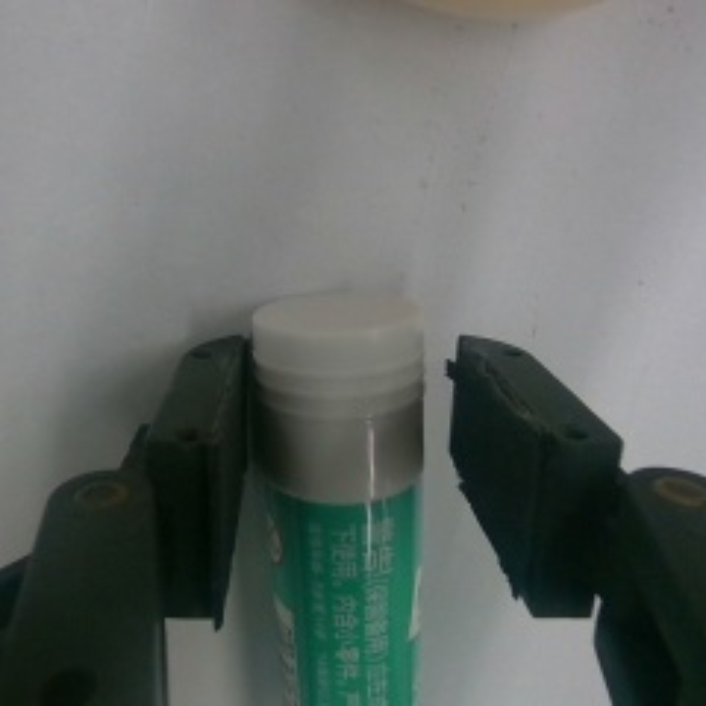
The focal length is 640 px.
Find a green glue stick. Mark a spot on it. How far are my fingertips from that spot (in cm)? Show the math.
Where the fingertips would meet: at (343, 389), depth ≈ 11.2 cm
Green glue stick: at (333, 342), depth ≈ 7.4 cm
Ahead = object depth - fingertip depth = 7.4 - 11.2 = -3.8 cm
Right of the fingertips ≈ -0.4 cm
Down from the fingertips ≈ -0.8 cm
Distance = √(ahead² + right² + down²) = √((-3.8)² + (-0.4)² + (-0.8)²) = 3.9 cm
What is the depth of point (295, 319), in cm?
8.1
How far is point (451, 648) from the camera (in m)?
0.141
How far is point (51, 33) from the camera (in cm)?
8.4
